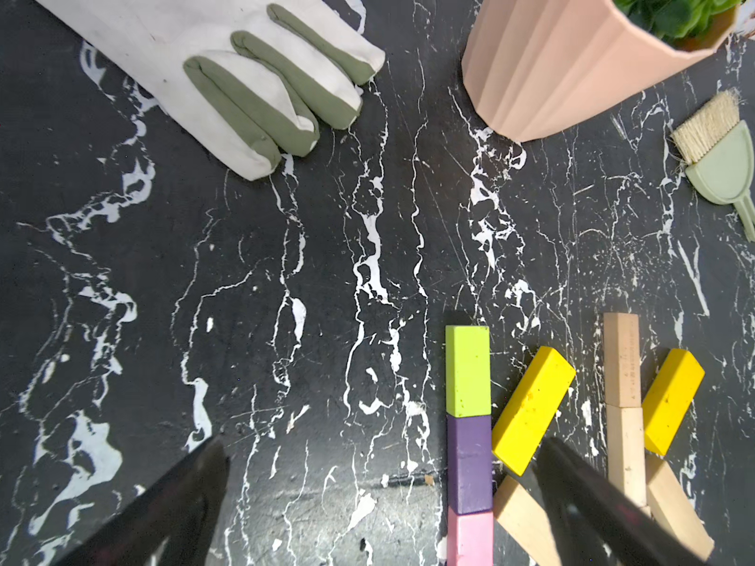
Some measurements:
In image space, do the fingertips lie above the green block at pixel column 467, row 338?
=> No.
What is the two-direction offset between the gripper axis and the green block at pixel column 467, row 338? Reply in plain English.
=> Aligning the claw with the green block at pixel column 467, row 338 in gripper coordinates takes 2.3 inches to the right and 2.2 inches down.
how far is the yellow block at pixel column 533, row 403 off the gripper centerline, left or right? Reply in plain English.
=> Measured sideways from the fingers, the position of the yellow block at pixel column 533, row 403 is 4.4 inches to the right.
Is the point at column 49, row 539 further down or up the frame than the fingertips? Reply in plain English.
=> In the frame, the point at column 49, row 539 appears further down.
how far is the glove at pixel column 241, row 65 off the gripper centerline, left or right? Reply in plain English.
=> Measured sideways from the fingers, the position of the glove at pixel column 241, row 65 is 3.8 inches to the left.
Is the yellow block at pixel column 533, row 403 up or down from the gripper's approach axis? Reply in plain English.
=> In gripper coordinates, pointing straight at the yellow block at pixel column 533, row 403 requires the gripper to move down.
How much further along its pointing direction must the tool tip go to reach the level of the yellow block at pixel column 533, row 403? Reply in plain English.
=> Along where the gripper points, the separation between its tips and the yellow block at pixel column 533, row 403 is 4.5 inches.
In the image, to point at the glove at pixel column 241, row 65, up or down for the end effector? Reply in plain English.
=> From the wrist cam's viewpoint, getting the tool on the glove at pixel column 241, row 65 means going up.
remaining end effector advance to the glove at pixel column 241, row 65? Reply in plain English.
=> Moving straight along its axis, the tool tip reaches the level of the glove at pixel column 241, row 65 after 7.3 inches.
